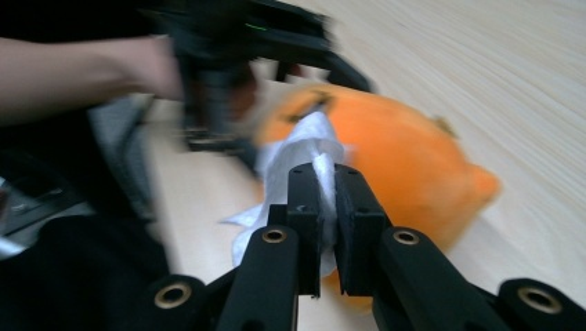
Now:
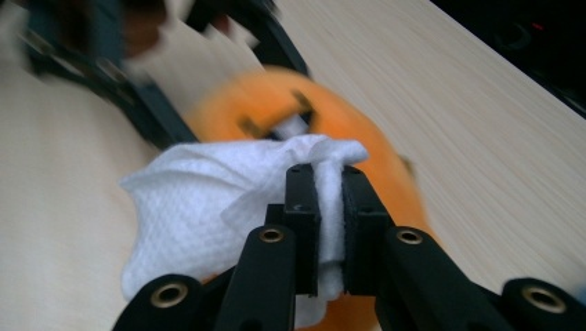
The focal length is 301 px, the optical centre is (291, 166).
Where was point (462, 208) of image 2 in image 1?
[573, 171]
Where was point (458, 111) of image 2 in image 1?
[562, 62]
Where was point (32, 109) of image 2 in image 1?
[178, 148]
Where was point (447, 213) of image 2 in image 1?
[552, 178]
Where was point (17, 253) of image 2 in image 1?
[189, 247]
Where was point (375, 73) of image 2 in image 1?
[451, 48]
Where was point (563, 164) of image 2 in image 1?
out of view
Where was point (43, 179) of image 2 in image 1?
[193, 196]
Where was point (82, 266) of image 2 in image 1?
[227, 254]
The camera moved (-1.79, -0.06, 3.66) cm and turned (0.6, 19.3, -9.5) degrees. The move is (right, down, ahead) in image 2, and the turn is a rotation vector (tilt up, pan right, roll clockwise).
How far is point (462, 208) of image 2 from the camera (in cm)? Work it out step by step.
In image 1: (573, 171)
Lens distortion: small
With the camera's turn undone = (573, 171) rotated by (-0.6, -19.3, 9.5) degrees = (421, 203)
Parallax in x = 421 - 462 = -41 px
Pixels from centre = 421 - 291 = 130 px
Depth = (focal length * move right - pixels from centre * move ahead) / parallax = (301 * (-1.79) - 130 * 3.66) / (-41) = (-538.79 - 475.8) / (-41) = -1014.59 / (-41) = 24.7 cm
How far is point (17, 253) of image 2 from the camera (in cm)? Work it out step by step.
In image 1: (189, 247)
Lens distortion: small
With the camera's turn undone = (189, 247) rotated by (-0.6, -19.3, 9.5) degrees = (39, 236)
Parallax in x = 39 - 17 = 22 px
Pixels from centre = 39 - 291 = -252 px
Depth = (focal length * move right - pixels from centre * move ahead) / parallax = (301 * (-1.79) - (-252) * 3.66) / 22 = (-538.79 - (-922.32)) / 22 = 383.53 / 22 = 17.4 cm
